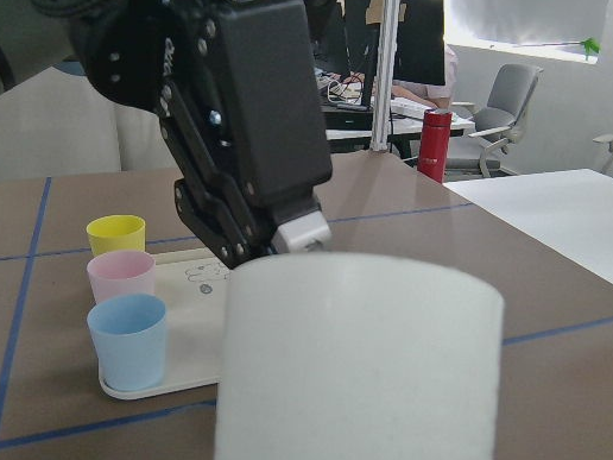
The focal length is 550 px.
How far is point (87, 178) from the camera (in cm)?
118.2
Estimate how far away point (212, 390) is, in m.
0.57
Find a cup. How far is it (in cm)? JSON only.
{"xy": [126, 323], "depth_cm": 57.6}
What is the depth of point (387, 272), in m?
0.13
